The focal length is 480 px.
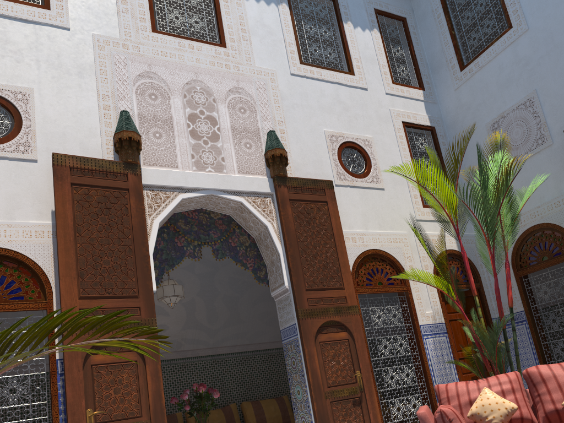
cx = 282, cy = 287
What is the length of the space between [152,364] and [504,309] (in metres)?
3.43

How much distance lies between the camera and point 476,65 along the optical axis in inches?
193

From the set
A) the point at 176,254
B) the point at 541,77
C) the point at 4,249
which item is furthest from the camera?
the point at 541,77

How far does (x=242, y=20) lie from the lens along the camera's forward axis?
4.37m

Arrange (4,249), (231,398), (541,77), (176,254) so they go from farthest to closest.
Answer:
(231,398) → (541,77) → (176,254) → (4,249)

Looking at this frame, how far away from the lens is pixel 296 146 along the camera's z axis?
4.25 metres

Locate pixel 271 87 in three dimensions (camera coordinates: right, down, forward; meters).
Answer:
(-0.09, -1.78, 4.30)

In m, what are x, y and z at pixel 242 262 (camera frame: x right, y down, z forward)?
(-0.33, -0.20, 4.00)

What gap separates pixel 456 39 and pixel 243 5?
7.70ft

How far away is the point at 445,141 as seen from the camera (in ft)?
17.1

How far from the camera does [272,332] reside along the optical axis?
20.5 ft

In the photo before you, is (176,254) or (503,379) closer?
(503,379)

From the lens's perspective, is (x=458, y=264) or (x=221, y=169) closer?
(x=221, y=169)

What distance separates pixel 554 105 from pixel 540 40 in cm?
63

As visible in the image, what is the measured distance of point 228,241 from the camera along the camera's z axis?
13.1ft

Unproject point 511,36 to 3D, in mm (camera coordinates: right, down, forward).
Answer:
(2163, -2368, 4549)

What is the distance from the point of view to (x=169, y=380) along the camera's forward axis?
5.47 metres

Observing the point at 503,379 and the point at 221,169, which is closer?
the point at 503,379

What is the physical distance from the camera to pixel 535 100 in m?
4.36

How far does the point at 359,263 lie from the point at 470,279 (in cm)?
92

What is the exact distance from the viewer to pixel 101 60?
3.61m

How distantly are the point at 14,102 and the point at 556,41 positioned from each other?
4369 mm

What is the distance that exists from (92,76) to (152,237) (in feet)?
4.27
